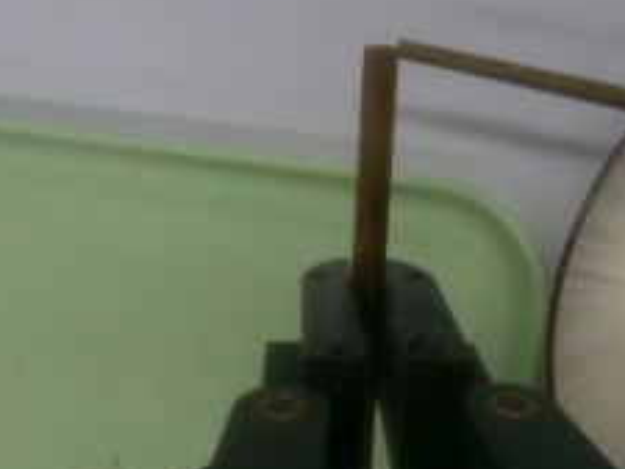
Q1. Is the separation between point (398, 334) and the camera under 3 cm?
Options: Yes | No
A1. No

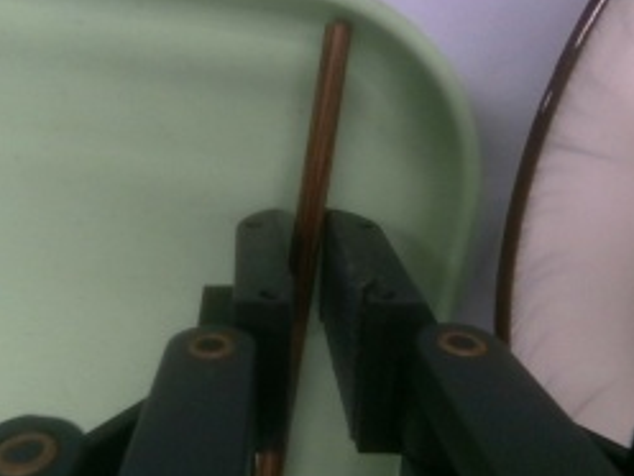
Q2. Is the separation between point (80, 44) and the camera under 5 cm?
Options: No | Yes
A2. No

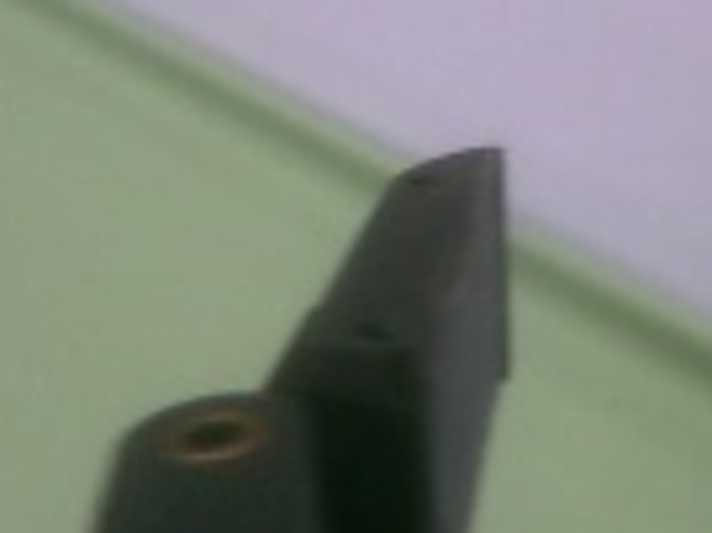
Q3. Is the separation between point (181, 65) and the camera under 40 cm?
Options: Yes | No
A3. Yes

